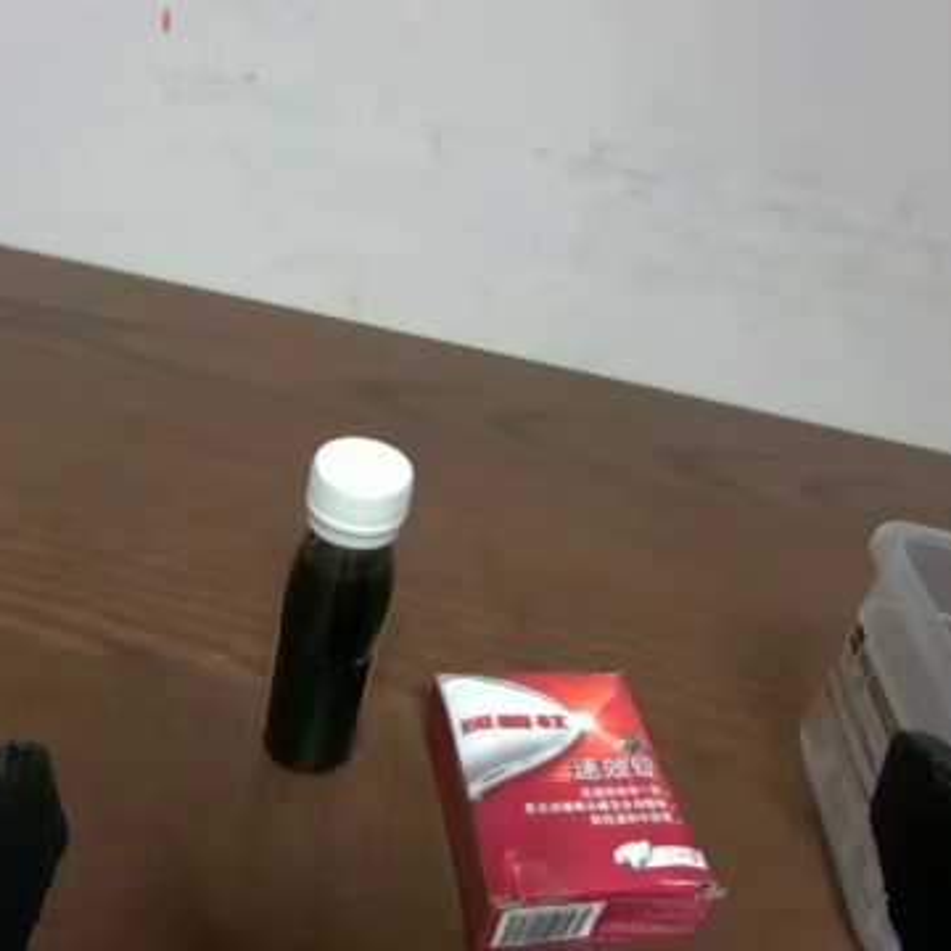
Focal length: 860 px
(1) Are my finger tips less than 9 cm off from the white cap at pixel [363, 471]?
Solution: No
(2) Are my finger tips less than 10 cm off from the small red carton at pixel [579, 862]?
Solution: No
(3) Are my finger tips less than 37 cm off from the bottle at pixel [339, 595]?
Solution: Yes
